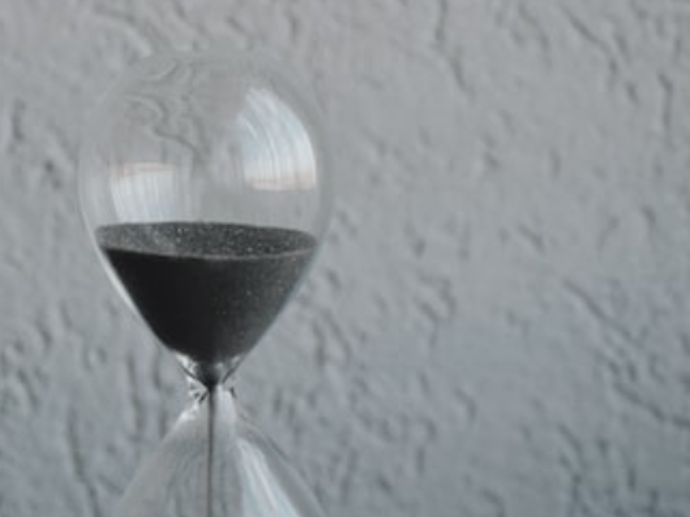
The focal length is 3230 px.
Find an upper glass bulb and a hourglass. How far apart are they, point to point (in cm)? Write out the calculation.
Upper glass bulb: pixel (206, 199), depth ~ 72.5 cm
Hourglass: pixel (211, 482), depth ~ 74.8 cm
Difference across the image ~ 6.4 cm
Depth difference = 74.8 - 72.5 = 2.3 cm
Straight-line distance = sqrt(difference across the image**2 + depth difference**2) = sqrt(6.4**2 + 2.3**2) = 6.8 cm
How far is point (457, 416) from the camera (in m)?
0.96
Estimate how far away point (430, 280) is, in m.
0.95
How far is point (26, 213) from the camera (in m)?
0.95
